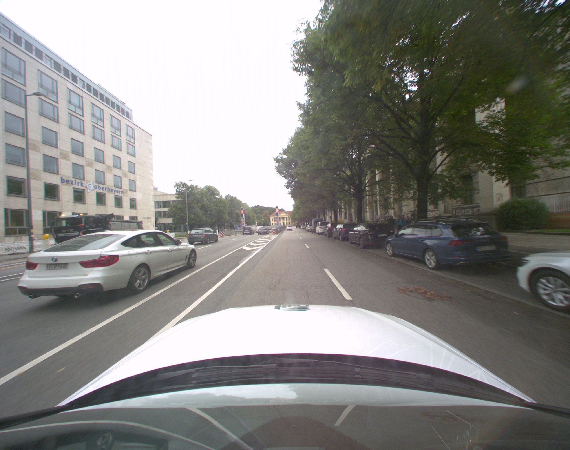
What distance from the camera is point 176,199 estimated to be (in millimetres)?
63663

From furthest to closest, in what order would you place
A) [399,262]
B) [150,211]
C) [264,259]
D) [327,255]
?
[150,211] → [327,255] → [264,259] → [399,262]

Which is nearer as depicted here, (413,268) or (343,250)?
(413,268)

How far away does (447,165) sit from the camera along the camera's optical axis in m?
14.1

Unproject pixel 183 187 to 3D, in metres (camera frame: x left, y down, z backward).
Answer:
(32.87, -11.00, -66.16)

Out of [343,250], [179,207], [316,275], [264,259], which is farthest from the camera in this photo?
[179,207]

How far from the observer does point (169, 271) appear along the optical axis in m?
6.38

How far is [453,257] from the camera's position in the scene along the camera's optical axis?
581 cm

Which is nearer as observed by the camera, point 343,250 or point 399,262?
point 399,262

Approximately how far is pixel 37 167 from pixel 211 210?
180ft

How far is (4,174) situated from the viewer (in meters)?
19.8

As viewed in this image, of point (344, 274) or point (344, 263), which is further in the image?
point (344, 263)

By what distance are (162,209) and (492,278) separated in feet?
284

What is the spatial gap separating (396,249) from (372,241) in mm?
3065

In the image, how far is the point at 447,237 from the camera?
6042 mm

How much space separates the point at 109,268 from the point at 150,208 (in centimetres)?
4289

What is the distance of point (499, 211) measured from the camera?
15.0 m

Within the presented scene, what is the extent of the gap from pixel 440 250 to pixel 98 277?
26.9 feet

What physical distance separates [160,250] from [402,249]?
836 centimetres

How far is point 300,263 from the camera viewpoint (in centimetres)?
860

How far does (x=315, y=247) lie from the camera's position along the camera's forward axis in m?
14.5

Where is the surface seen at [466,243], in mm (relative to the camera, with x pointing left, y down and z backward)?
(-4771, 512, -5723)

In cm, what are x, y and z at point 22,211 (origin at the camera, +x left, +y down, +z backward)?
(2628, -118, -2104)
